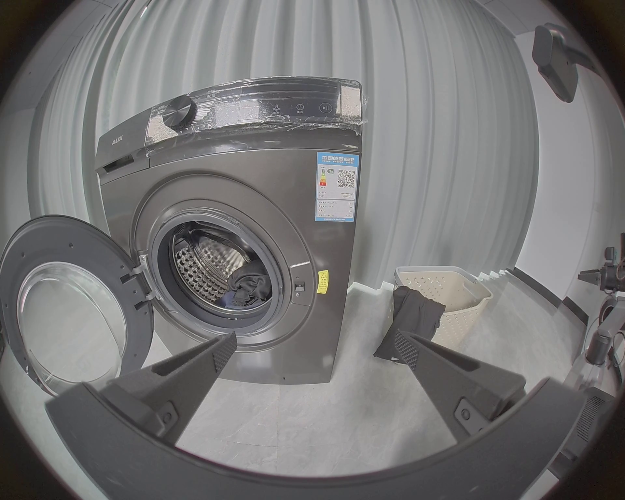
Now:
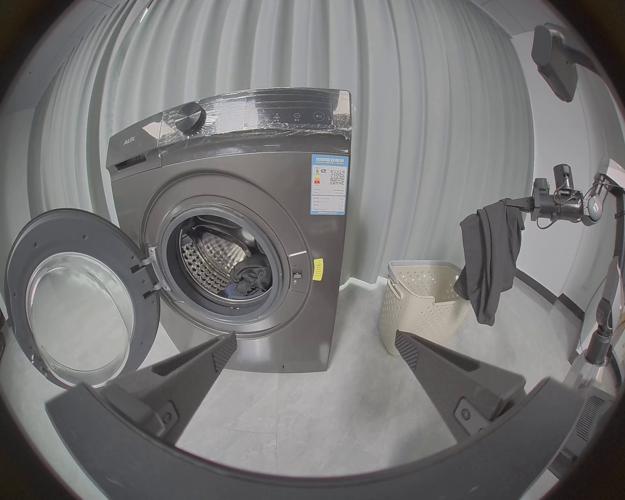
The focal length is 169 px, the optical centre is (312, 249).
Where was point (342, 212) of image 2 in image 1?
[350, 218]
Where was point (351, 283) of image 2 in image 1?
[354, 287]
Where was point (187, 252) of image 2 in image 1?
[182, 257]
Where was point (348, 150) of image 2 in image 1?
[358, 148]
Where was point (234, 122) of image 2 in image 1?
[227, 116]
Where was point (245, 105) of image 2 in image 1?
[240, 97]
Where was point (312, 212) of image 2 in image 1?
[317, 218]
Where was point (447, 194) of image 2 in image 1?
[453, 196]
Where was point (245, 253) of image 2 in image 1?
[244, 258]
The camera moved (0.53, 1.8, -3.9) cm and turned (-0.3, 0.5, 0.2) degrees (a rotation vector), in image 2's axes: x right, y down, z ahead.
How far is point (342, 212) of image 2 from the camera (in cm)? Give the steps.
In image 1: (350, 218)
Lens distortion: small
With the camera's turn undone = (350, 218) rotated by (0.3, -0.5, -0.2) degrees = (348, 217)
Shift in x = 348 - 342 = 6 px, too small to triangulate
Estimated depth ≈ 32.3 cm
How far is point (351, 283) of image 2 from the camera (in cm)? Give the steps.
In image 1: (354, 287)
Lens distortion: small
With the camera's turn undone = (354, 287) rotated by (0.3, -0.5, -0.2) degrees = (353, 286)
Shift in y = 286 - 283 = 3 px, too small to triangulate
Estimated depth ≈ 116.0 cm
